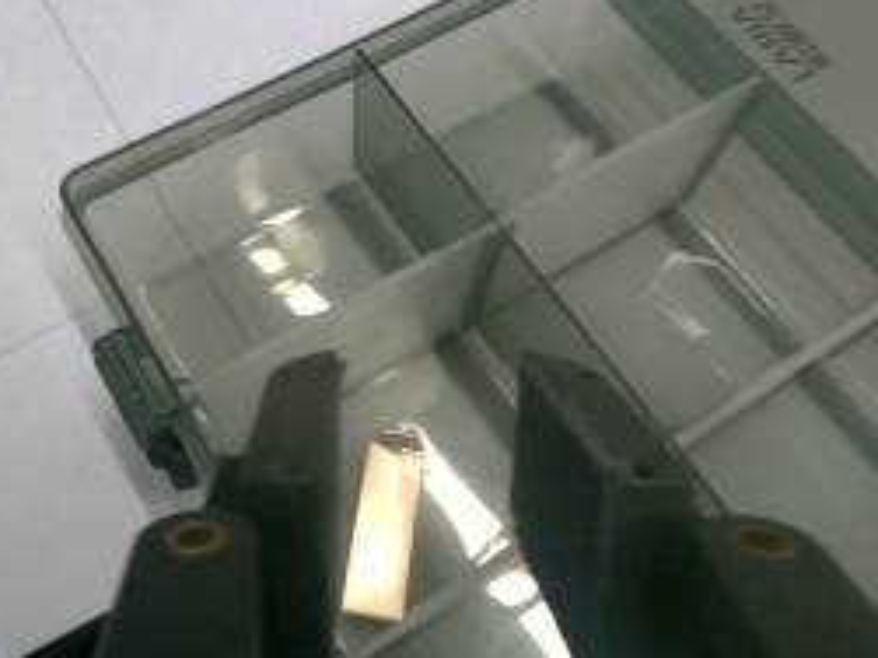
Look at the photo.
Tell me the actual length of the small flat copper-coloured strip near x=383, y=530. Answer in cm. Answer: Estimated 3.7 cm.
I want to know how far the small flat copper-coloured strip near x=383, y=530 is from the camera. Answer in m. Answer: 0.149 m from the camera.
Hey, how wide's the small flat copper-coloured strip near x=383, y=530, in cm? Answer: Looks like 1.2 cm.
